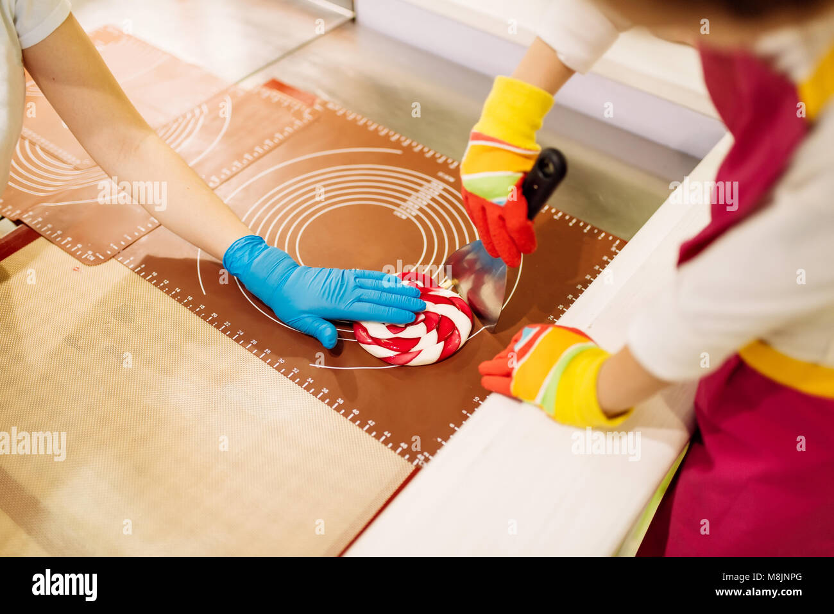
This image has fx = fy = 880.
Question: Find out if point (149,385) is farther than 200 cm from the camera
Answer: No

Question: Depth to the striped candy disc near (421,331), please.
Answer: ~87.6 cm

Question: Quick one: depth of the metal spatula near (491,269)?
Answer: ~88.2 cm

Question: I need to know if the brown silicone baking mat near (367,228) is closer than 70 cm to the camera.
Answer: No

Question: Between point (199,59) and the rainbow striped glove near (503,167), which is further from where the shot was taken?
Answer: Point (199,59)

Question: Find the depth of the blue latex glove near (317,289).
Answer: ~88.5 cm

